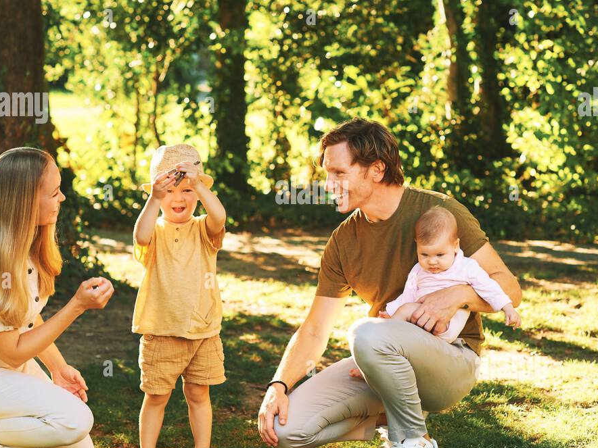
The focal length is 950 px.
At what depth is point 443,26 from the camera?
997cm

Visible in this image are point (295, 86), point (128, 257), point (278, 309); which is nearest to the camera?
point (278, 309)

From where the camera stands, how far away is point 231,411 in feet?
16.4

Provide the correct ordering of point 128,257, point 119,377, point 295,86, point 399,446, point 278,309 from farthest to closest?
point 295,86 → point 128,257 → point 278,309 → point 119,377 → point 399,446

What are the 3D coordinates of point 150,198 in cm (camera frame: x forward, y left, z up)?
(390, 61, 10)

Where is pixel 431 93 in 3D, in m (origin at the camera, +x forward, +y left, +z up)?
(10.05, -1.41, 1.38)

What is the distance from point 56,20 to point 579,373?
6200 millimetres

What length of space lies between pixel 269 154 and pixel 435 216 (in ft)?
23.0

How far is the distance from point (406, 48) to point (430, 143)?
1449 mm

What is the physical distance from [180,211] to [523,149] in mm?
6180

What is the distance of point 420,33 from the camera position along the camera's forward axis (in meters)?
11.1

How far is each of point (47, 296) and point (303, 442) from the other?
1.26m

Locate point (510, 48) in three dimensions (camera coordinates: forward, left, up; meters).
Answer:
(9.76, -2.18, 1.81)

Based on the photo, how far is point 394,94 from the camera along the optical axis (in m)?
9.88

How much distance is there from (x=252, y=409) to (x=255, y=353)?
3.26 ft

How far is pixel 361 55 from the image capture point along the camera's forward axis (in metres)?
10.5

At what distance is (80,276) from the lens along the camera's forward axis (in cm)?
728

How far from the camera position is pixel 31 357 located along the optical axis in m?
3.85

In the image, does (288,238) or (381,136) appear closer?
(381,136)

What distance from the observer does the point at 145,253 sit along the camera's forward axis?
4056mm

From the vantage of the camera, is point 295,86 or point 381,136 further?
point 295,86

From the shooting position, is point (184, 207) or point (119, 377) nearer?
point (184, 207)

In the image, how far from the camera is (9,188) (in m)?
3.78
